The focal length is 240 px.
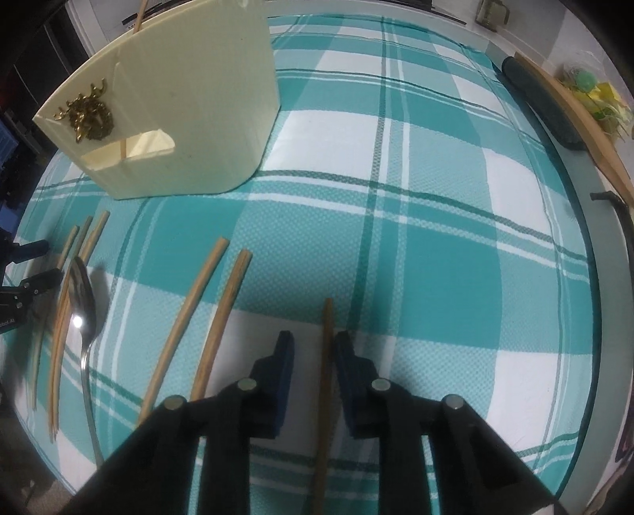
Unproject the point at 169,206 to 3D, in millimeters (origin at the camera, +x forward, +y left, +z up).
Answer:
(155, 107, 51)

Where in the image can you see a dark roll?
(543, 106)

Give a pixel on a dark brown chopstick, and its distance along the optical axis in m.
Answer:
(327,356), 0.122 m

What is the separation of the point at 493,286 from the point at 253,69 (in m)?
0.207

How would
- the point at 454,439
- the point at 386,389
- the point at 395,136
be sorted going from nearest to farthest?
the point at 454,439
the point at 386,389
the point at 395,136

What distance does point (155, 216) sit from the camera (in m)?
0.153

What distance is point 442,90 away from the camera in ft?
0.639

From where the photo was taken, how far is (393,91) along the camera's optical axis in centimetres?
19.0

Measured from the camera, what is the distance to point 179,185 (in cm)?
14.4

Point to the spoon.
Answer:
(81, 300)

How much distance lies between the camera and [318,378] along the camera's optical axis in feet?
0.391

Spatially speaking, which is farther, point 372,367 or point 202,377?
point 202,377

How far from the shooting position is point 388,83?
196 millimetres

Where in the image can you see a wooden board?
[578, 123]

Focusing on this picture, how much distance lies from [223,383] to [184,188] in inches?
5.15

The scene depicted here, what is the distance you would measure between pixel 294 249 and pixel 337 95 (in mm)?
167

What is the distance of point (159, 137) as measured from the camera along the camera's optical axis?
0.593ft

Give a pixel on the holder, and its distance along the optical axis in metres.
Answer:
[178,99], 0.078 metres

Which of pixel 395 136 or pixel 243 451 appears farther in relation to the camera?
pixel 395 136

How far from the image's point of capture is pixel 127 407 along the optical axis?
0.112m

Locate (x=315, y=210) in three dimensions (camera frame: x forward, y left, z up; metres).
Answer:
(0.148, -0.002, 0.039)

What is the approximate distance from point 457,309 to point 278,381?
110mm
